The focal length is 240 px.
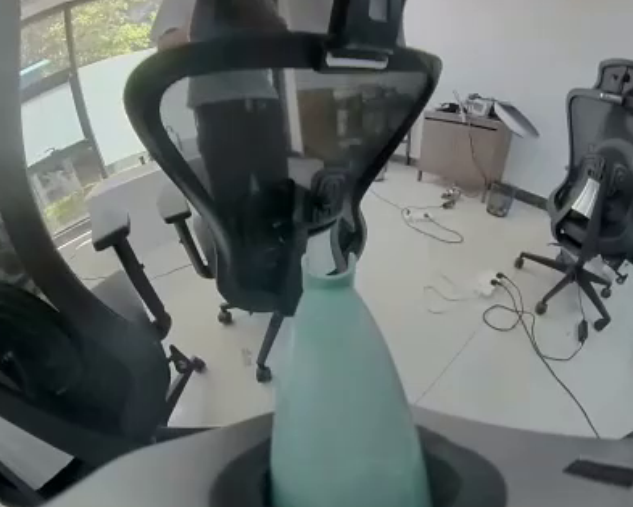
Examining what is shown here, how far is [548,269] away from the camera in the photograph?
1593 millimetres

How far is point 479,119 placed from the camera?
7.735 ft

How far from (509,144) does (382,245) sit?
2473 millimetres

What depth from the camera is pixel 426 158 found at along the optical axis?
126.47 inches

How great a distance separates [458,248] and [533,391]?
54.25 inches

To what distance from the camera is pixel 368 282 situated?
1761 millimetres

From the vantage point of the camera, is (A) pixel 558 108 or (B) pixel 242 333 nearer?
(B) pixel 242 333

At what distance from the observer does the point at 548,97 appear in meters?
1.98

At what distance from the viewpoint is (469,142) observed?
259.3 cm

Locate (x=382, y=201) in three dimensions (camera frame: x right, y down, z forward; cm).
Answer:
(80.6, -64.9, 292.4)

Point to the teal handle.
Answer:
[340, 399]

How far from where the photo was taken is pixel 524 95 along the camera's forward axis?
2.23 metres

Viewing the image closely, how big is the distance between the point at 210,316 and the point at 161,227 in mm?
1412

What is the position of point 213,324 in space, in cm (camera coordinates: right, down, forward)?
(-71.1, 47.2, 159.9)

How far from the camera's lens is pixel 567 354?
958 mm

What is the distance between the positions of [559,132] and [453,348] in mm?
3265

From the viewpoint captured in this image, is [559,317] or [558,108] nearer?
[559,317]
